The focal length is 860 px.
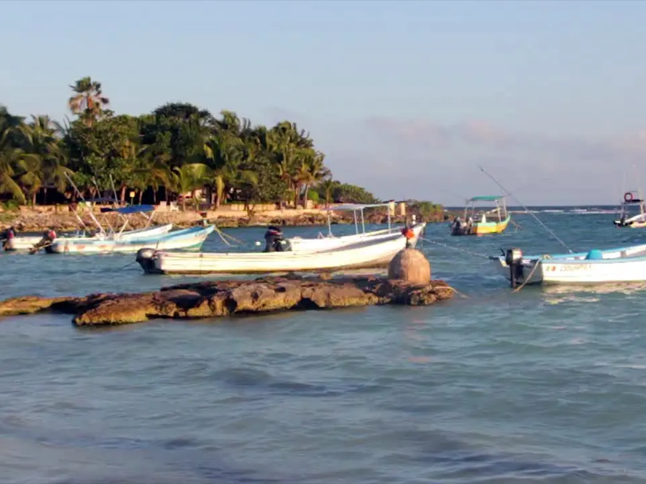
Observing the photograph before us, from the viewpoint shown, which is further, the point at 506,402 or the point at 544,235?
the point at 544,235

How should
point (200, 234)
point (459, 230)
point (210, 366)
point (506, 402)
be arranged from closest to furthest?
point (506, 402), point (210, 366), point (200, 234), point (459, 230)

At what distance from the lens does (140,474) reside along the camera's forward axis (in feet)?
27.2

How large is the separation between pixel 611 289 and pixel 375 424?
15448mm

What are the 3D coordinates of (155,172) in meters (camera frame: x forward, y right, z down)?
(70.81, -13.58, -5.64)

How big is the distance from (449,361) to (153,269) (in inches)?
729

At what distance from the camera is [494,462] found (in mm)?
8536

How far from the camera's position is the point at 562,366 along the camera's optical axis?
44.0ft

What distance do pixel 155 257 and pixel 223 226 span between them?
146 feet

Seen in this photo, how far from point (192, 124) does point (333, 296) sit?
196ft

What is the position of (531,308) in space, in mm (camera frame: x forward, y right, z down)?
(20312, 4958, 1590)

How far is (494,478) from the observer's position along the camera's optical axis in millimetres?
8002

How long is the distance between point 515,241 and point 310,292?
1586 inches

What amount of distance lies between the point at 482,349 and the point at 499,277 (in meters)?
13.6

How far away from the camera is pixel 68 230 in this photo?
66.1m

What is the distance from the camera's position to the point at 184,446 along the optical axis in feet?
30.5

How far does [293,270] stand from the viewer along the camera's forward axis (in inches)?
1199

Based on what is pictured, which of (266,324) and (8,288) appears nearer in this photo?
(266,324)

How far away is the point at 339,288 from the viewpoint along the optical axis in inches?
807

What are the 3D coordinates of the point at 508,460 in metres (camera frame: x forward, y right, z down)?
(8.63, 1.87, 2.20)

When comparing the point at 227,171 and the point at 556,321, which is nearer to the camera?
the point at 556,321

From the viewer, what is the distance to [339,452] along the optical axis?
356 inches

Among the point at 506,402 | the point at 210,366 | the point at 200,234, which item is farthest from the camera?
the point at 200,234
